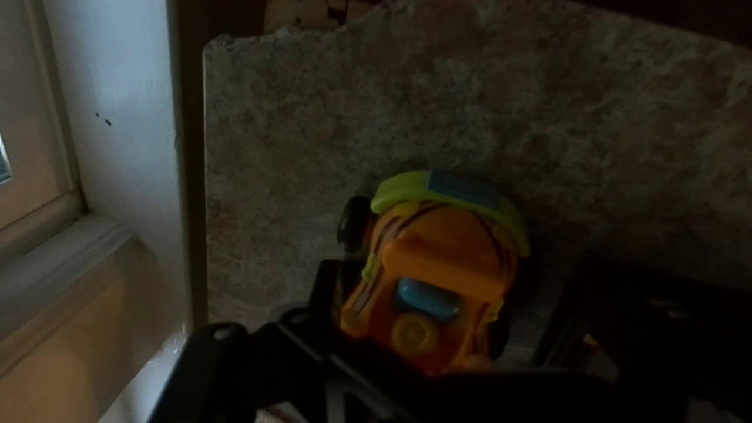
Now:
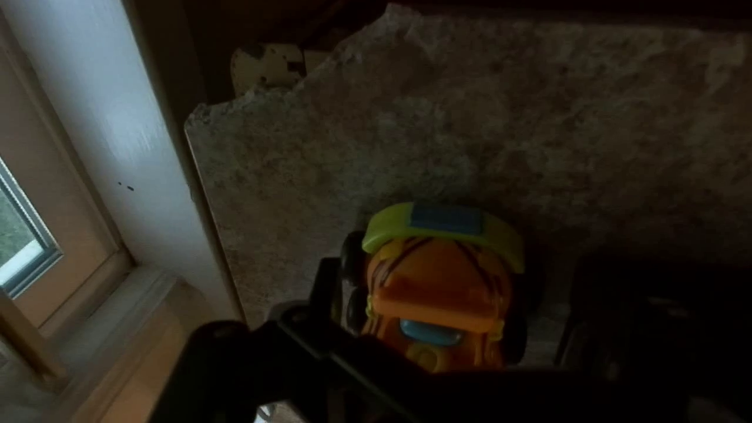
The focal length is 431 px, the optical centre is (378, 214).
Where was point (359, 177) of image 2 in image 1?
[376, 137]
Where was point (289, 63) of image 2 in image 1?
[330, 9]
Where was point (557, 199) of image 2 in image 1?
[567, 191]
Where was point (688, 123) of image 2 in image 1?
[702, 132]
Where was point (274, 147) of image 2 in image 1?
[296, 90]
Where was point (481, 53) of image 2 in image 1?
[532, 27]
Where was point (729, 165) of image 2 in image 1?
[729, 181]
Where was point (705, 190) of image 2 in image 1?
[702, 203]
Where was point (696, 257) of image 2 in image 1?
[680, 271]
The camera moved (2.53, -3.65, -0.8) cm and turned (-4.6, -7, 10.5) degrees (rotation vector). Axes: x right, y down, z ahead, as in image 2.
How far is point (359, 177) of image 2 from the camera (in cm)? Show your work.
In image 1: (376, 137)
Lens distortion: small
Corrected for the turn = (376, 137) rotated by (4.6, 7, -10.5) degrees = (411, 97)
Parallax in y = 97 − 177 = -80 px
Pixels from centre = 97 − 214 = -117 px
Depth = (focal length × move down − pixels from centre × move ahead) ÷ parallax = (431 × (-3.65) − (-117) × (-0.8)) ÷ (-80) = (-1573.15 − 93.6) ÷ (-80) = -1666.75 ÷ (-80) = 20.8 cm
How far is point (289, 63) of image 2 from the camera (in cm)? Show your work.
In image 1: (330, 9)
Lens distortion: small
Corrected for the turn = (330, 9) rotated by (4.6, 7, -10.5) degrees = (341, -24)
Parallax in y = -24 − 63 = -87 px
Pixels from centre = -24 − 214 = -238 px
Depth = (focal length × move down − pixels from centre × move ahead) ÷ parallax = (431 × (-3.65) − (-238) × (-0.8)) ÷ (-87) = (-1573.15 − 190.4) ÷ (-87) = -1763.55 ÷ (-87) = 20.3 cm
